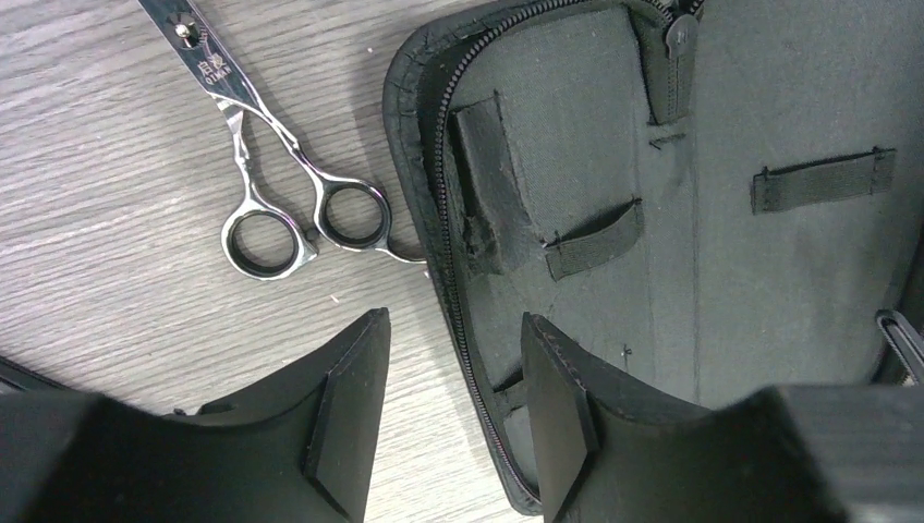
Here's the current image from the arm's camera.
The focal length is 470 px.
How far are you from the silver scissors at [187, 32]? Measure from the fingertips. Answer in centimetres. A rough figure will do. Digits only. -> 11
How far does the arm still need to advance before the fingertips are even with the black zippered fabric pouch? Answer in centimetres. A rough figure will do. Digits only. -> 5
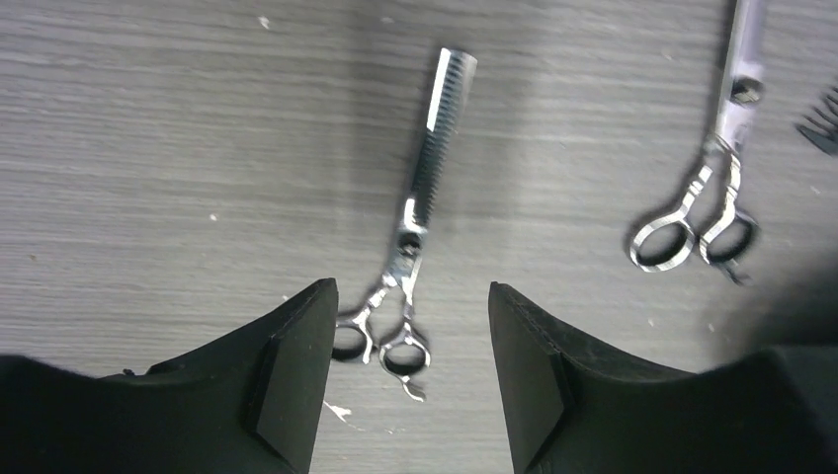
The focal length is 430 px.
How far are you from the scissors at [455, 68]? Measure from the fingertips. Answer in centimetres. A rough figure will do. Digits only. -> 8
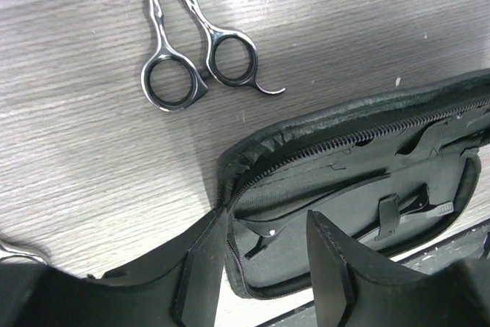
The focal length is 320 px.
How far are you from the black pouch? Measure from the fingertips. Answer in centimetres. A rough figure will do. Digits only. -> 9
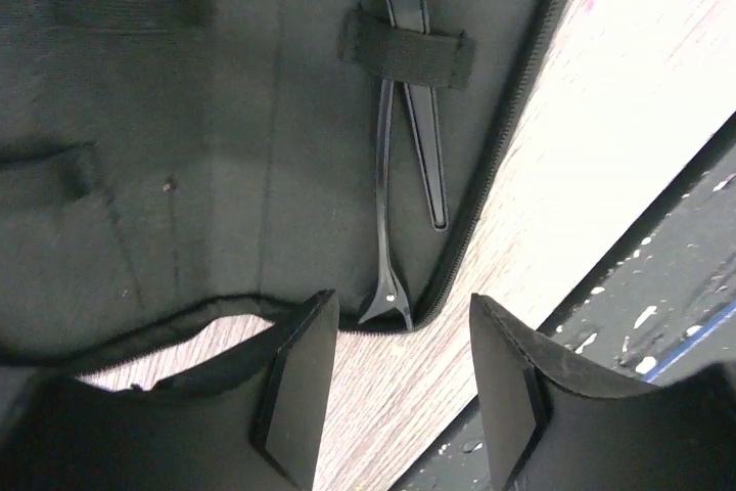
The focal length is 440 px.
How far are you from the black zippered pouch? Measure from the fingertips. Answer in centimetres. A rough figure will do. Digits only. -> 10
